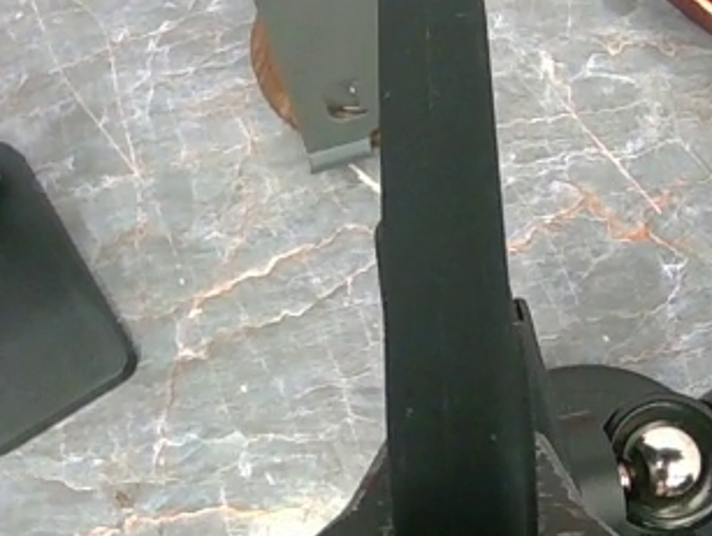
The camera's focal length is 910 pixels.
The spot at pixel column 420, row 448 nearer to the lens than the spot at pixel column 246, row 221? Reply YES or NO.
YES

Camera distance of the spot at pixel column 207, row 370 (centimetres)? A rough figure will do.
Looking through the camera, the spot at pixel column 207, row 370 is about 36 centimeters away.

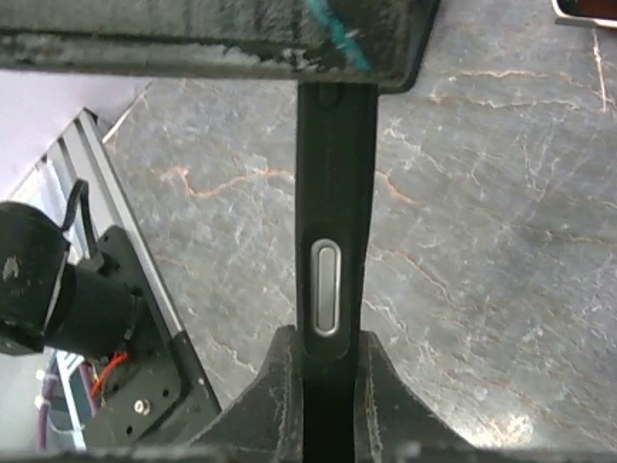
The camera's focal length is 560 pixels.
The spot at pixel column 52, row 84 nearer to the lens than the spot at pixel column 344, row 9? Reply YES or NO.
NO

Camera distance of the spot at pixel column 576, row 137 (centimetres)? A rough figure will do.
Looking through the camera, the spot at pixel column 576, row 137 is about 30 centimeters away.

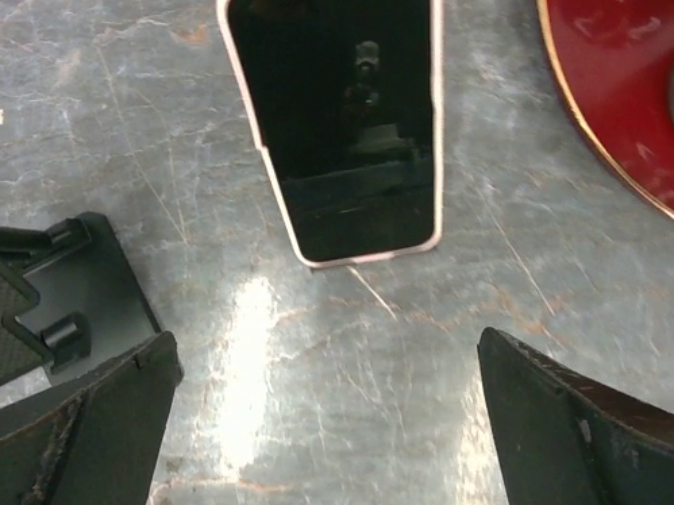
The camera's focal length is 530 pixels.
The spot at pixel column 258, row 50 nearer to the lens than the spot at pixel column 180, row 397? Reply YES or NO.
YES

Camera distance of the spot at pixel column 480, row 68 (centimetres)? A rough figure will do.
Looking through the camera, the spot at pixel column 480, row 68 is about 31 centimeters away.

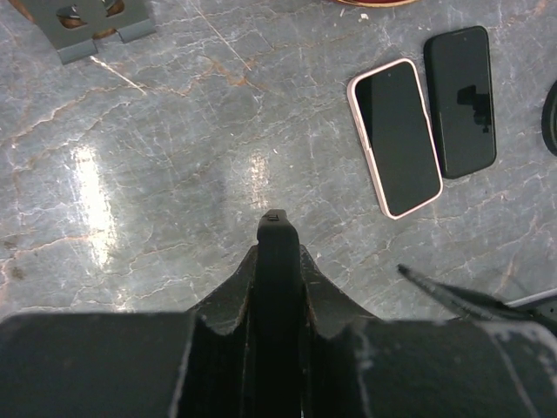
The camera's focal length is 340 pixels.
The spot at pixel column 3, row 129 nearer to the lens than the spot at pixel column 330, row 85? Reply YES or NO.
YES

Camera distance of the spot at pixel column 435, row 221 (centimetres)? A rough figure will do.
Looking through the camera, the spot at pixel column 435, row 221 is about 39 centimeters away.

